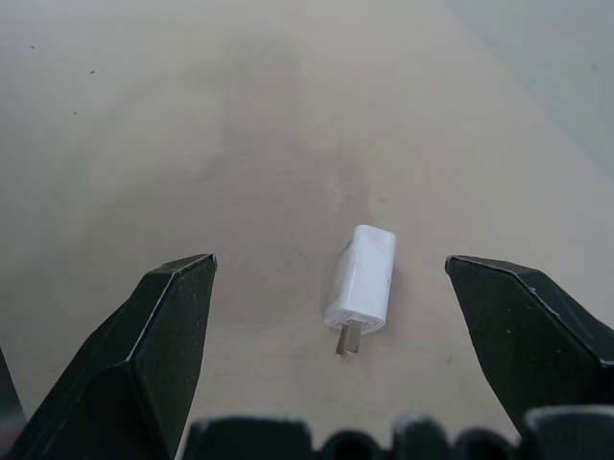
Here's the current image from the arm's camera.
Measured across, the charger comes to 2.7cm.
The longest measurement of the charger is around 5.7cm.
